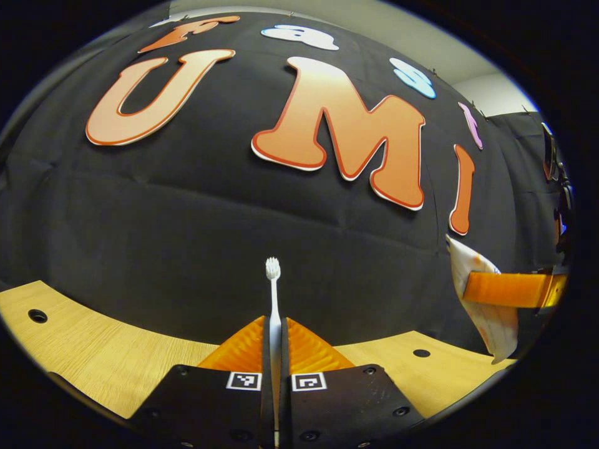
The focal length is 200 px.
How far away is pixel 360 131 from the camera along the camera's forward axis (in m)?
0.351

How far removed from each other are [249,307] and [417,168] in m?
0.498

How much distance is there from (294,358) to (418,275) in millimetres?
512

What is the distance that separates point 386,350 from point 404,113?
73.0cm

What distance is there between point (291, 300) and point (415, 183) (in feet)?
1.293

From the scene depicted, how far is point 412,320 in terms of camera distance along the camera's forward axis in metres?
0.498

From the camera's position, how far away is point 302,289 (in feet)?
1.178

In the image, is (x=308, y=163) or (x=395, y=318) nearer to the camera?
(x=308, y=163)

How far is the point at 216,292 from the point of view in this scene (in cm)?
31.3

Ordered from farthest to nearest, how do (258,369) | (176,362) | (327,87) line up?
(327,87) → (176,362) → (258,369)

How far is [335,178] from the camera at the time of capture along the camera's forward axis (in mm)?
352

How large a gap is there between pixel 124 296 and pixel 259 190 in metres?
0.362

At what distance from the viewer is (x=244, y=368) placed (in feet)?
0.197

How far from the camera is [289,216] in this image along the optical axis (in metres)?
0.337

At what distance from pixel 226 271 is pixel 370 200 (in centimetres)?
30.9

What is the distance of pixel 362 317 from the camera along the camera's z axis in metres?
0.415

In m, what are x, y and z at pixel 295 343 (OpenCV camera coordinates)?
(0.000, 0.072, 0.090)

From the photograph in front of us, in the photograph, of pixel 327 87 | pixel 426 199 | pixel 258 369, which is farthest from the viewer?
pixel 426 199

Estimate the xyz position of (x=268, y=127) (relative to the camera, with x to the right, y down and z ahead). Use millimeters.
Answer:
(-49, -195, 311)

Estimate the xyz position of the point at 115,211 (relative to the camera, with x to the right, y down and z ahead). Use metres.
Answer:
(-0.326, -0.029, 0.243)

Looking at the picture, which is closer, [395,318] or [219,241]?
[219,241]

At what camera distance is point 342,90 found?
33.9 cm

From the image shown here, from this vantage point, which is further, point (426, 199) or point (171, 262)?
point (426, 199)
